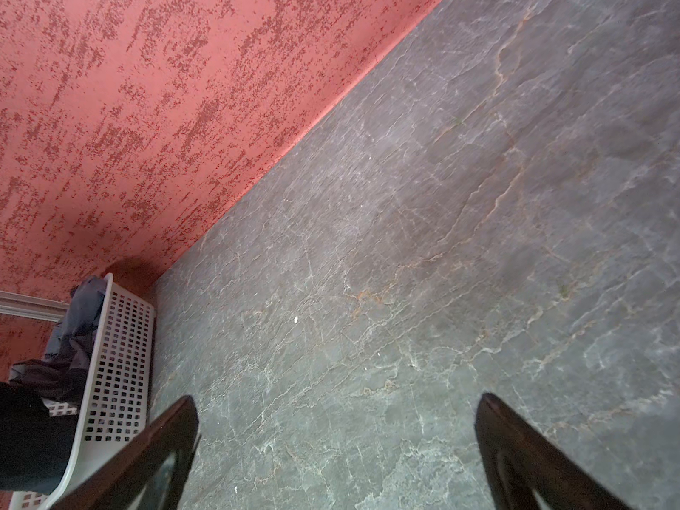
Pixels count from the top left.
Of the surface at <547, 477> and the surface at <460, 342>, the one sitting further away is the surface at <460, 342>.
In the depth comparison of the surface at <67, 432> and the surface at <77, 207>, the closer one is the surface at <67, 432>.
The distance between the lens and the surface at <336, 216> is 36.3 cm.
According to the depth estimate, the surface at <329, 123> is 43.9 cm from the camera.
